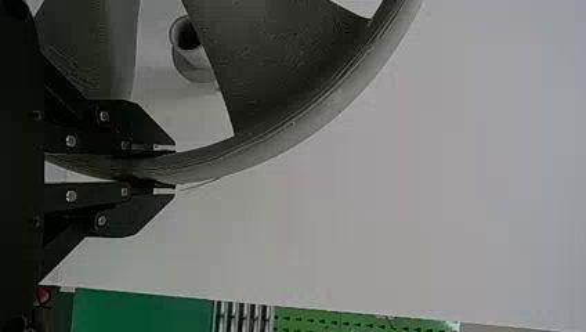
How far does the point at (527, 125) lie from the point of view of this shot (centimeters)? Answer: 37.3 centimeters.
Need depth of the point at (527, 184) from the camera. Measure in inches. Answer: 14.7 inches.
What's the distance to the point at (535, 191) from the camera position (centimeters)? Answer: 37.2 centimeters.
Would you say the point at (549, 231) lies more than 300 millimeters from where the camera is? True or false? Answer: True.
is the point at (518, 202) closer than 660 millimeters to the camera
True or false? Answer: True.
